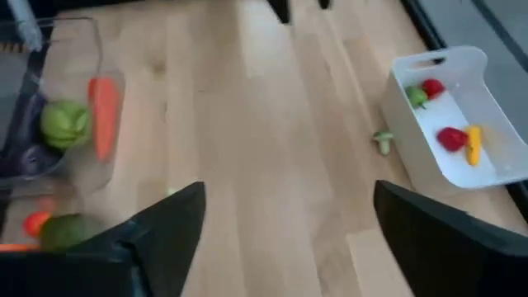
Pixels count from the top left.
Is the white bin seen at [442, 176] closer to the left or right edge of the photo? right
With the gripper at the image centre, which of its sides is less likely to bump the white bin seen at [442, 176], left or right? left
